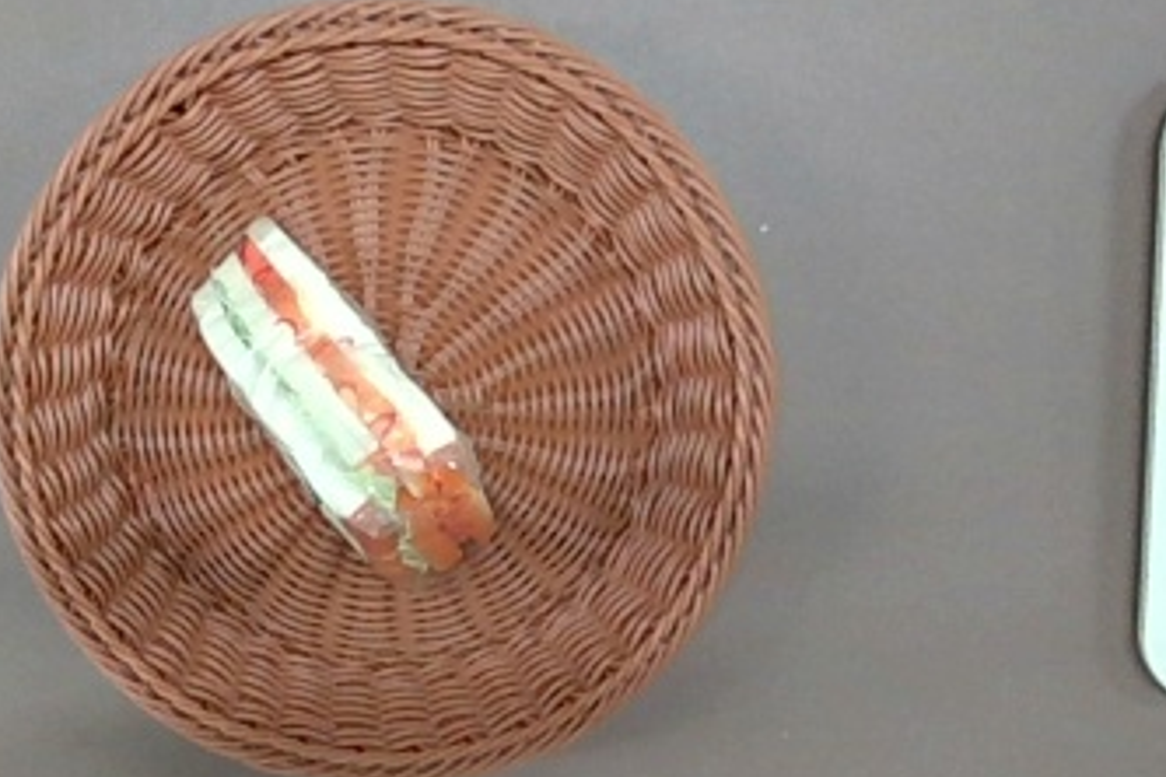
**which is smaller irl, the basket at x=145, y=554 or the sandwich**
The sandwich

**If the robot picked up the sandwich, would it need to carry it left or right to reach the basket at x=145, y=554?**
Left

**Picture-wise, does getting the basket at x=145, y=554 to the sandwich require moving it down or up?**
Up

